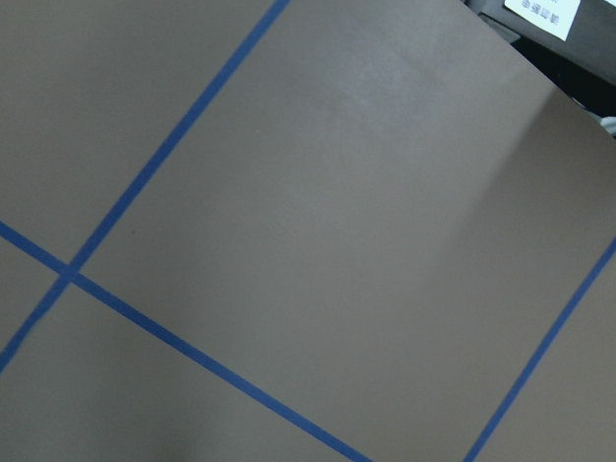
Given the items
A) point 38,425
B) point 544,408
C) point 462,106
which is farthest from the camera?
point 544,408

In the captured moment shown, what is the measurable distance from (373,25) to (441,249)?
0.213 meters

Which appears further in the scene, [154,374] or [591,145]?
[591,145]

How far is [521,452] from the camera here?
1.478 feet

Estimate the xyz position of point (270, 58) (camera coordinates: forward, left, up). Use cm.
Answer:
(39.3, 3.3, 14.9)

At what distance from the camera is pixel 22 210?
363 millimetres

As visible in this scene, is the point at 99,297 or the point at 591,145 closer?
the point at 99,297

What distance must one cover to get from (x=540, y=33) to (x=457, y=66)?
12.5 cm

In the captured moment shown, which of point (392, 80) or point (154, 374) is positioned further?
point (392, 80)

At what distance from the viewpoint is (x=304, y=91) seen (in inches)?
15.69

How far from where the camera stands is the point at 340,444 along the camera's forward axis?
417 mm

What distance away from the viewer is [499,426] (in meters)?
0.445

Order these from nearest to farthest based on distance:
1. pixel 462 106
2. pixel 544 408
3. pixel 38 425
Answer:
pixel 38 425 < pixel 462 106 < pixel 544 408

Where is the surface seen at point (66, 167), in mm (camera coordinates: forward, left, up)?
(368, 195, 51)

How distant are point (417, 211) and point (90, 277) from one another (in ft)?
0.952

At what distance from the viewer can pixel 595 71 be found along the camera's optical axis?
480 millimetres

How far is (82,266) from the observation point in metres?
0.373

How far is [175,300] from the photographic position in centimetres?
38.7

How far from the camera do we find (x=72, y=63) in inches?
14.40

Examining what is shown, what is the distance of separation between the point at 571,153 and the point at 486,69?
0.391ft

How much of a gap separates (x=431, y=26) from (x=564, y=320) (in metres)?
0.313

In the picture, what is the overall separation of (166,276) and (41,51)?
205 mm

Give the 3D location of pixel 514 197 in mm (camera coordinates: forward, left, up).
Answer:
(437, -198, 32)
